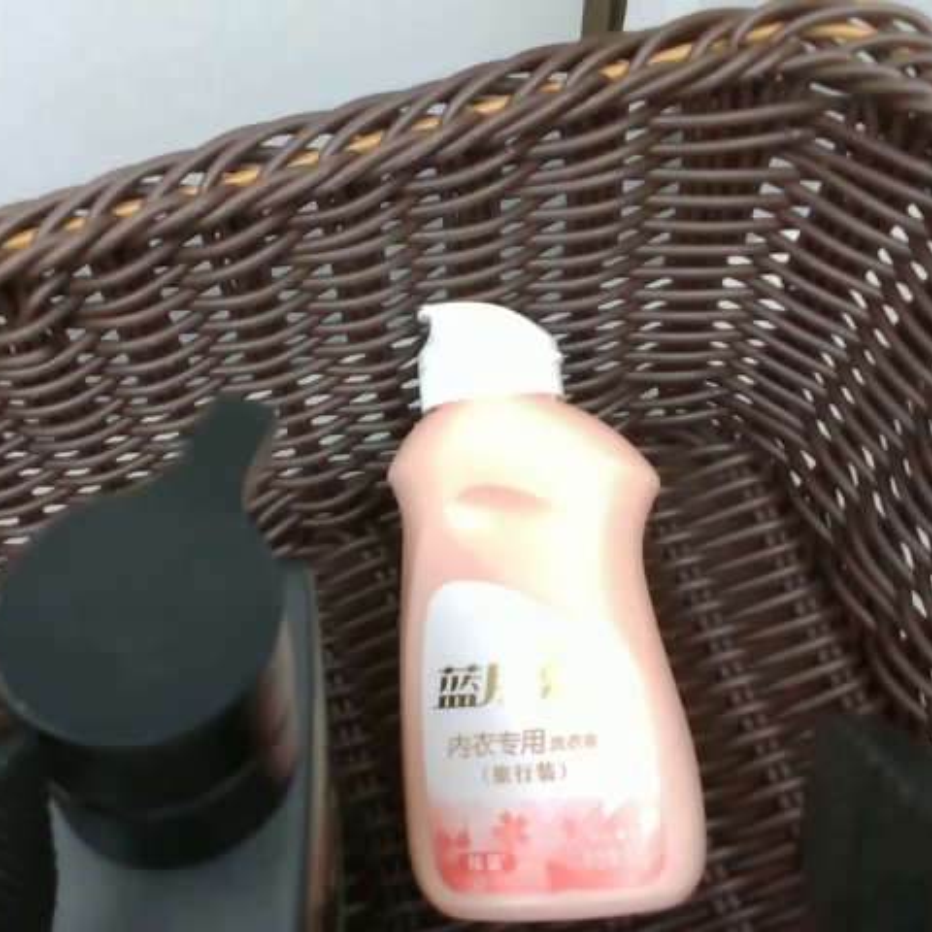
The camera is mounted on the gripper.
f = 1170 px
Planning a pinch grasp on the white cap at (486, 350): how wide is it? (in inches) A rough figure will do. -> around 1 inch
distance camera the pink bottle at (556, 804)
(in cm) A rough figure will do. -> around 21 centimeters
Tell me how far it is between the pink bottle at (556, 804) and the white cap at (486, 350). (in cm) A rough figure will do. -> around 9 centimeters
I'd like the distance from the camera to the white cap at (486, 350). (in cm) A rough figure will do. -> around 23 centimeters
